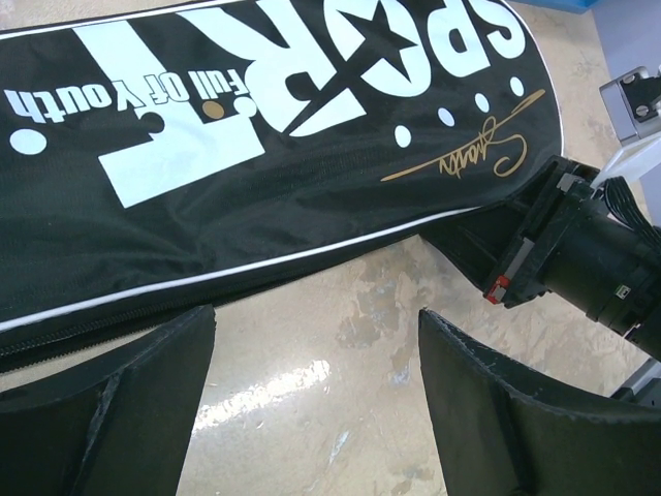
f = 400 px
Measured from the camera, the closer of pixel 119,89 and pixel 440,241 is pixel 119,89.
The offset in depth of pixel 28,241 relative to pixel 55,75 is -1.1 in.
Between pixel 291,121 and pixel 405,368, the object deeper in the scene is pixel 405,368.
